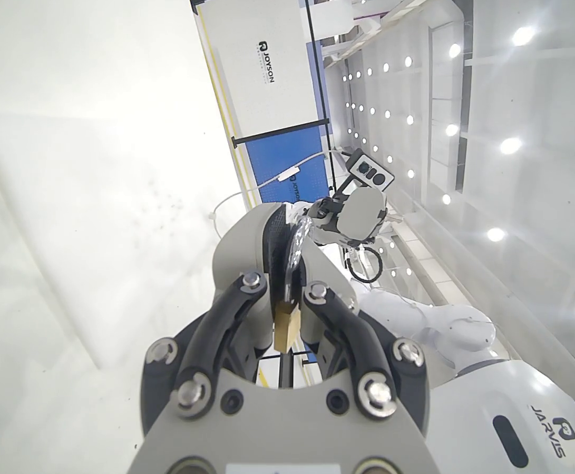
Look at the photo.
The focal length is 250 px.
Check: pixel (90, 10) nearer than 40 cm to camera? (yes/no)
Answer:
Yes.
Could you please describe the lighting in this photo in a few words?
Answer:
Bright, with many ceiling lights
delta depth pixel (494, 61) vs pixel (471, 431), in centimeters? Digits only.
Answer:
335
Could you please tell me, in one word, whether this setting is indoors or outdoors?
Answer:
Indoors
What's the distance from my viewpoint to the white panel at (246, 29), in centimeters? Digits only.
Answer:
237
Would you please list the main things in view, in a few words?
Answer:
Gripper, white robot parts, white cable, blue and white panels, ceiling lights
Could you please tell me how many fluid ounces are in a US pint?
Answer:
16 US fluid ounces
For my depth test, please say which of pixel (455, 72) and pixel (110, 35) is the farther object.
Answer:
pixel (455, 72)
